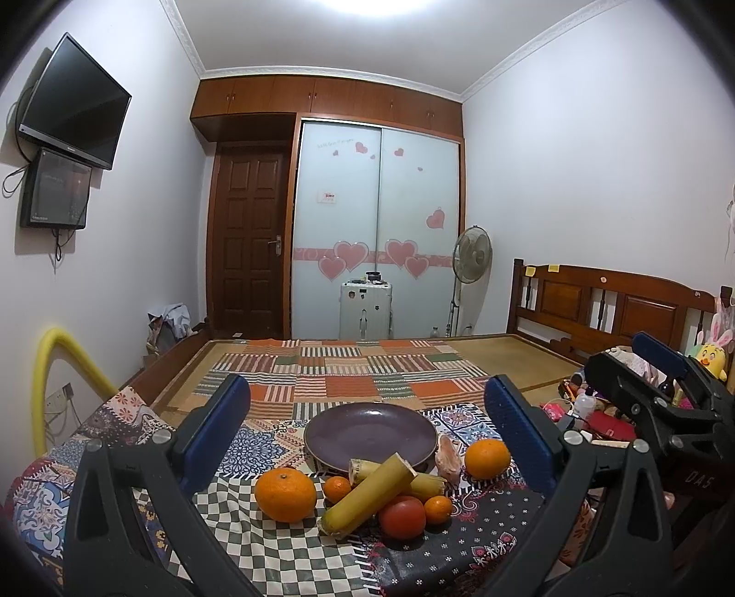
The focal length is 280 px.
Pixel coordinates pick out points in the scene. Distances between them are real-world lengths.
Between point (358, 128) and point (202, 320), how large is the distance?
96.90 inches

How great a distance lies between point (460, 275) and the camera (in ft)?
6.442

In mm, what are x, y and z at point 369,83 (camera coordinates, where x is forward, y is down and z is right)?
(2069, -1966, 7)

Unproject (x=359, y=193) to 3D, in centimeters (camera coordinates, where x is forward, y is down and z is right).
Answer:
(225.4, -86.1, -7.0)

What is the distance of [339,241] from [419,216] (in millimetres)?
731

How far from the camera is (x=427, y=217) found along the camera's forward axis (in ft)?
7.827

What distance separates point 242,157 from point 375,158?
1.435 metres

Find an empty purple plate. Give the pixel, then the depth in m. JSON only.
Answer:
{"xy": [370, 434], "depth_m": 0.405}

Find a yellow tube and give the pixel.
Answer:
(39, 375)

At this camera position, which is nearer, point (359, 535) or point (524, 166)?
point (359, 535)

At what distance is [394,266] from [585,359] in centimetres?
165.7

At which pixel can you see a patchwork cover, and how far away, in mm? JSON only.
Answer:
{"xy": [348, 367], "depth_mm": 1168}

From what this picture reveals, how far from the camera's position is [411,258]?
2.404 meters

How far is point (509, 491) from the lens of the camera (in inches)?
10.31

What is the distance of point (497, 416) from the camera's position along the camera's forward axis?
0.336 feet

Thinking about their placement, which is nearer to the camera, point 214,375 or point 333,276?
point 214,375

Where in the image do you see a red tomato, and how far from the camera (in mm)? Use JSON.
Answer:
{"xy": [402, 516], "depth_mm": 206}

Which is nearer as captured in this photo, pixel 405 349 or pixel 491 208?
pixel 405 349

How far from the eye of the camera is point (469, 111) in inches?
85.86

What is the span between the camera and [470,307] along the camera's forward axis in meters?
2.296

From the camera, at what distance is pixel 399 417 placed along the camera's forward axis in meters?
0.444
